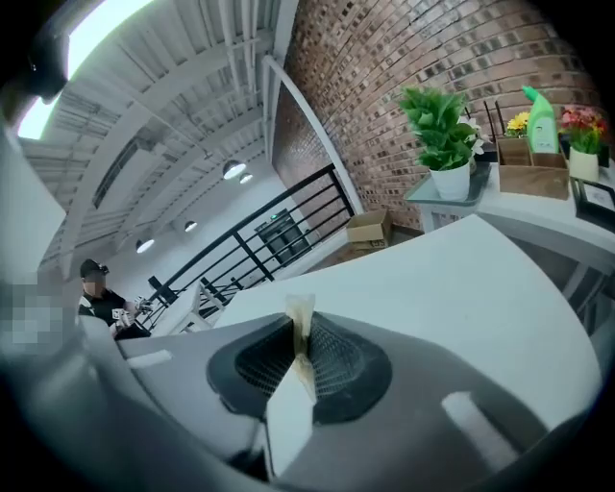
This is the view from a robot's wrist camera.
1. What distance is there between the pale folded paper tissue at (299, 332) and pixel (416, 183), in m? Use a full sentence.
Measured point to point, the pale folded paper tissue at (299, 332) and pixel (416, 183) are 1.274m apart.
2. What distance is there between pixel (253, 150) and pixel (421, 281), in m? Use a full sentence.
Measured point to point, pixel (253, 150) and pixel (421, 281) are 5.192m apart.
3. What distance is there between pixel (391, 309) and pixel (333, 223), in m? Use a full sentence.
Measured point to point, pixel (391, 309) and pixel (333, 223) are 3.220m apart.
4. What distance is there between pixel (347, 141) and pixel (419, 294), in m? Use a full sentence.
Measured point to point, pixel (347, 141) and pixel (419, 294) are 1.569m apart.
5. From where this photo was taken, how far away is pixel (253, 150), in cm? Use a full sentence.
Pixel (253, 150) sits 406.2cm from the camera.
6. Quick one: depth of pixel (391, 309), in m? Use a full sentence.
The distance between the lens and pixel (391, 309) is 0.193m.
